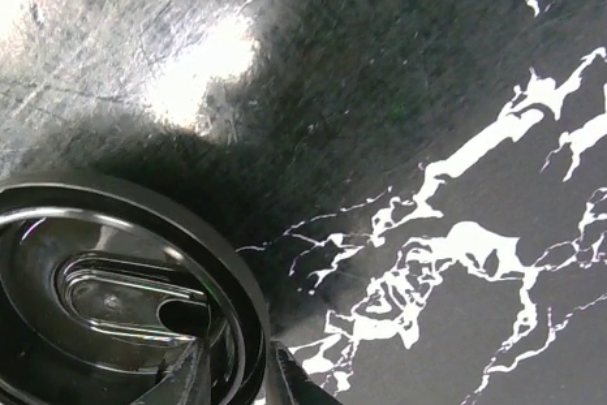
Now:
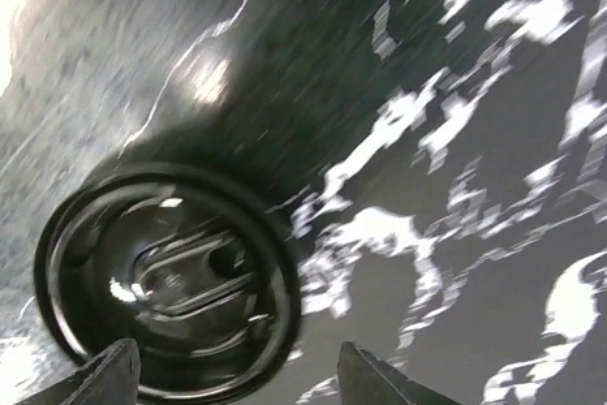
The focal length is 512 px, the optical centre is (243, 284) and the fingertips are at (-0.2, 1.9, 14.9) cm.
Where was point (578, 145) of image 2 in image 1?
out of view
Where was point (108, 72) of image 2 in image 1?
[150, 7]
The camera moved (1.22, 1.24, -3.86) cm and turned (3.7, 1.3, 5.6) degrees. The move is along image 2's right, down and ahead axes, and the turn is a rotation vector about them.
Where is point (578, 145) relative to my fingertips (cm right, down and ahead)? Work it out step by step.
Match in image 1: out of view, so can't triangulate
Depth by eye ≈ 16.6 cm
Right of the camera ≈ 11.0 cm
Down from the camera ≈ -4.6 cm
From the fingertips = (right, down, depth) - fingertips = (11.0, -4.6, 16.6) - (-0.2, 1.9, 14.9) = (11.2, -6.5, 1.7) cm
Between the fingers? no
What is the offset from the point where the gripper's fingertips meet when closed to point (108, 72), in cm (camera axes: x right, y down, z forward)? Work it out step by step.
Match in image 1: (150, 7)
Lens distortion: small
Corrected for the turn = (150, 7) rotated by (-3.7, -1.3, -5.6) degrees = (117, 58)
Shift in y = 58 - 72 = -14 px
Pixels from centre = 58 - 284 = -226 px
Depth = (focal length × move down - pixels from centre × move ahead) / shift = (512 × 1.24 - (-226) × (-3.86)) / (-14) = (634.88 - 872.36) / (-14) = -237.48 / (-14) = 17.0 cm
Right of the camera = (x - centre x) × depth / focal length = (108 - 243) × 17.0 / 512 = -4.5 cm
Down from the camera = (y - centre y) × depth / focal length = (72 - 284) × 17.0 / 512 = -7.0 cm
From the fingertips = (right, down, depth) - fingertips = (-4.5, -7.0, 17.0) - (-0.2, 1.9, 14.9) = (-4.3, -8.9, 2.1) cm
Between the fingers? no
